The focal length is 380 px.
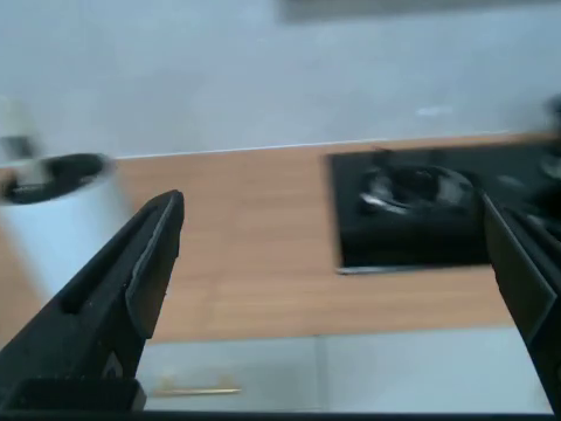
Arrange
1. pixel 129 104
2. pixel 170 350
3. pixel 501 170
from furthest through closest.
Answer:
pixel 129 104 > pixel 501 170 > pixel 170 350

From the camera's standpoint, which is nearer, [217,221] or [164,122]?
[217,221]

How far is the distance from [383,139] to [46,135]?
2.870ft

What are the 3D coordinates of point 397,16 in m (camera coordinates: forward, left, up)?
(0.829, -0.261, 0.430)

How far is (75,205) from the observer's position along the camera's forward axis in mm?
508

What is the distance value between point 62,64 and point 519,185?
102.1cm

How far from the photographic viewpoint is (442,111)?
37.74 inches

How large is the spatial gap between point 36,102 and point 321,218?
2.580ft

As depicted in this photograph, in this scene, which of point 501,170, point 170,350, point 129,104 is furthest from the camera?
point 129,104

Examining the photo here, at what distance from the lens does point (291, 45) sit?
0.867 m

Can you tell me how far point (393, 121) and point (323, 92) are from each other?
20.0cm

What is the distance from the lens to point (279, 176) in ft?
2.593

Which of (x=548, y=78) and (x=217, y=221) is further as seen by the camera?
(x=548, y=78)

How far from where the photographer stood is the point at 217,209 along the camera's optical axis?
711mm

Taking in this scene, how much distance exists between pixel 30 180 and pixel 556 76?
1.124m

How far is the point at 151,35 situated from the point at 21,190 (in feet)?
1.698

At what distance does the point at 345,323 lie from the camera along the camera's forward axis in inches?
20.26

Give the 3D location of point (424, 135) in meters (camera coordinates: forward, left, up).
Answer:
(0.994, -0.385, 0.201)

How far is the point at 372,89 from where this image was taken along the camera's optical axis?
0.927 meters

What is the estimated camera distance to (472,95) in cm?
93.4

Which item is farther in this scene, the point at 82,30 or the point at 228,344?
the point at 82,30

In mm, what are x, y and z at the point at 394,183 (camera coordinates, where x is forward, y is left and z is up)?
(708, -215, 52)

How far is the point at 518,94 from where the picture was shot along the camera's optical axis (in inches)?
36.71
